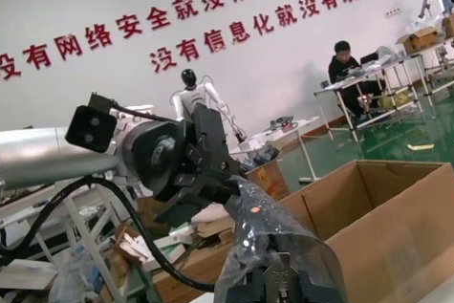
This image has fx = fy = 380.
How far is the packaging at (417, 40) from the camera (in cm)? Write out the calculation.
True size ≈ 41.0 cm
Edge pixels: (403, 46), (437, 34)
Size in pixels = √((437 − 403)² + (46 − 34)²) = 36 px
Distance = focal length × true size ÷ size in pixels = 380 × 41.0 ÷ 36 = 432.8 cm
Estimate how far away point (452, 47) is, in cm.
494.2
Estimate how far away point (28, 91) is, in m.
4.353
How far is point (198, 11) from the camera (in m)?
4.772
